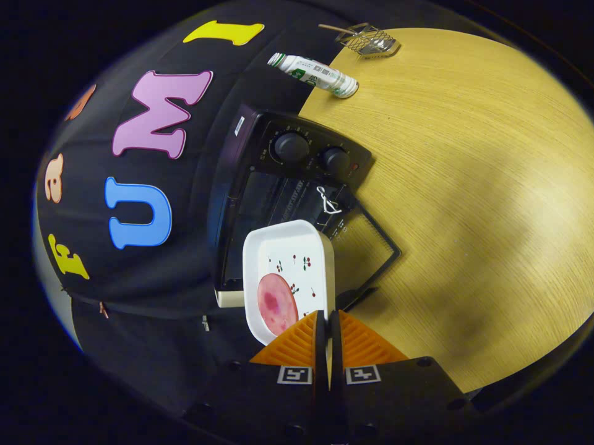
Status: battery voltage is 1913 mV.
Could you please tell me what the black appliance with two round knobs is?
It appears to be a toaster oven.
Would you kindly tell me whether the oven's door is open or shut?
It is open.
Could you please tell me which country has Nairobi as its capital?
Kenya
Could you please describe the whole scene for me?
A gripper with orange fingers holds a white container with a pink round item inside, in front of a black toaster oven on a light wooden table. A bottle and a small metallic object also rest on the table. Behind them is a dark cloth decorated with colourful letters.
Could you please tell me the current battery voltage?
The battery voltage is 1913 mV.
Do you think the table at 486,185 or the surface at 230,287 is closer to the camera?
the table at 486,185
